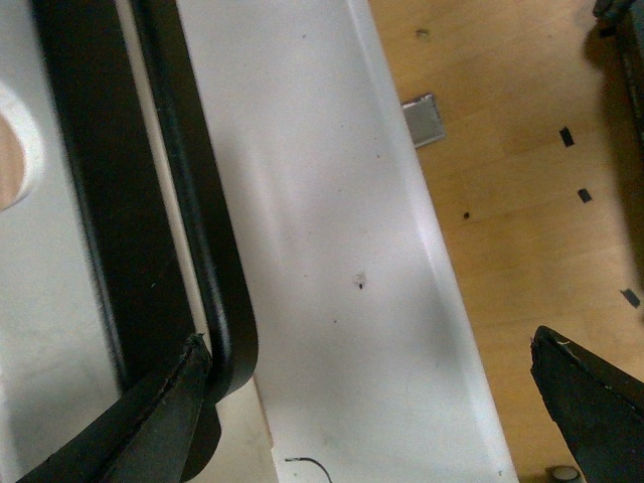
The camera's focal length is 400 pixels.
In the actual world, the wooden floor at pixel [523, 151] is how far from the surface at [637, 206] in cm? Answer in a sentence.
The vector from the wooden floor at pixel [523, 151] to the surface at [637, 206] has a length of 23.8 centimeters.

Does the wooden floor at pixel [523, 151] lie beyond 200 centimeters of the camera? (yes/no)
No.

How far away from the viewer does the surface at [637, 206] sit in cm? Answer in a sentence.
The surface at [637, 206] lies at roughly 78.3 centimeters from the camera.

